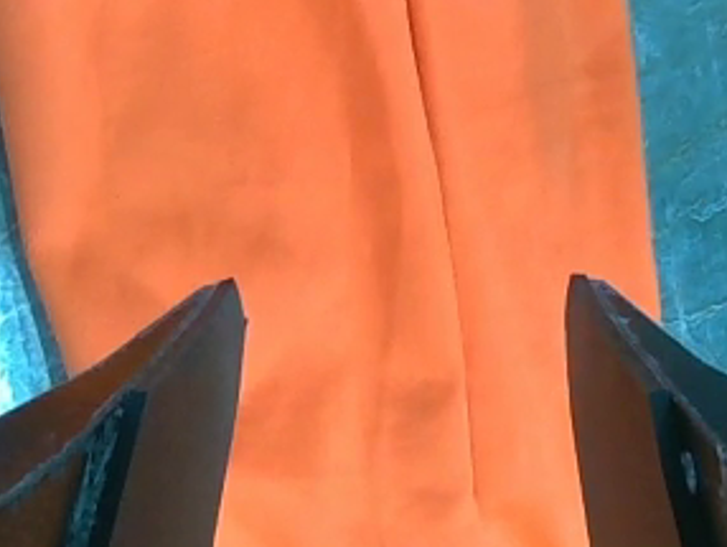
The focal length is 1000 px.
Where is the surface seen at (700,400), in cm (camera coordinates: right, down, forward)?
(3.2, 1.2, 9.5)

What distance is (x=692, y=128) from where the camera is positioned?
0.376m

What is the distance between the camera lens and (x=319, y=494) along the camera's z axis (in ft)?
0.861

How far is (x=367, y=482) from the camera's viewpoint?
0.273 metres

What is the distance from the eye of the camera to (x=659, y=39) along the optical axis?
357 millimetres

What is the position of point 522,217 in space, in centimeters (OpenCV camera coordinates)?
(5.0, -1.8, 31.4)

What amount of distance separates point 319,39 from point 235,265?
0.196 ft

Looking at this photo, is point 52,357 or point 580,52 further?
point 580,52

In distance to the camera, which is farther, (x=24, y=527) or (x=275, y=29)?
(x=275, y=29)

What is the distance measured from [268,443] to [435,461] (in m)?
0.054

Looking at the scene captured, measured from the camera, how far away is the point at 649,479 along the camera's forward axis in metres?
0.099

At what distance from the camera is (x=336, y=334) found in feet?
0.876

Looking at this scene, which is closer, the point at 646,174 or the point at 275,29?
the point at 275,29

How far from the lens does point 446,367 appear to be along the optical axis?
0.915 ft

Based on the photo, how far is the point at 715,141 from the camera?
386mm

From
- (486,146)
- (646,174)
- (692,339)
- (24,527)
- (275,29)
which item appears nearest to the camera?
(24,527)

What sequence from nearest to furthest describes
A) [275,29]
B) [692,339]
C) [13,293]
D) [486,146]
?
[13,293], [275,29], [486,146], [692,339]

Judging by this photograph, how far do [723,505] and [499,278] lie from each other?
0.233 meters

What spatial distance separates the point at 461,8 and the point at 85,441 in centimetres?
22.2

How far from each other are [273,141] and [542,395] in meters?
0.135

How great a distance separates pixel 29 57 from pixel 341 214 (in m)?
0.090

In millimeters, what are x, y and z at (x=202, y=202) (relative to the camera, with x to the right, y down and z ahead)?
(-38, -17, 239)

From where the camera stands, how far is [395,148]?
0.831ft
